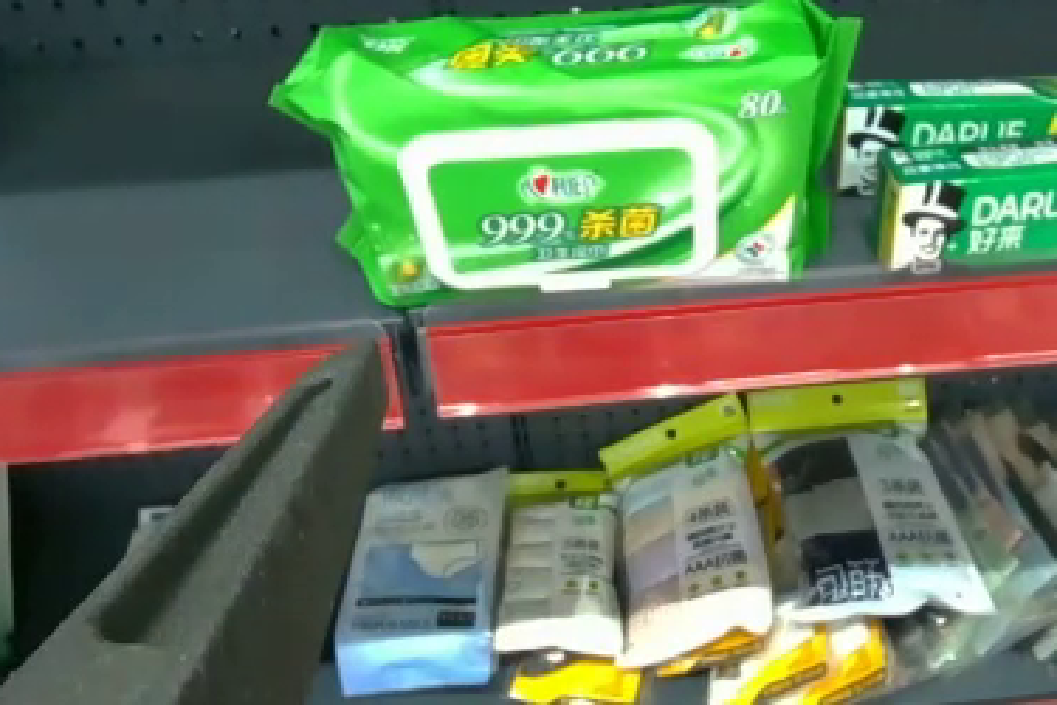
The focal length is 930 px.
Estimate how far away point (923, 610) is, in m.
0.865
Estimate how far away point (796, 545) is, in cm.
84.9
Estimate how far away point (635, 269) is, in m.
0.396
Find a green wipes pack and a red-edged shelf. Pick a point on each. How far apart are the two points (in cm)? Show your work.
Green wipes pack: at (570, 153), depth ≈ 34.9 cm
Red-edged shelf: at (105, 407), depth ≈ 40.5 cm
Gap in the image plane ≈ 23.0 cm
Depth gap = 40.5 - 34.9 = 5.6 cm
Distance = sqrt(gap in the image plane^2 + depth gap^2) = sqrt(23.0^2 + 5.6^2) = 23.7 cm
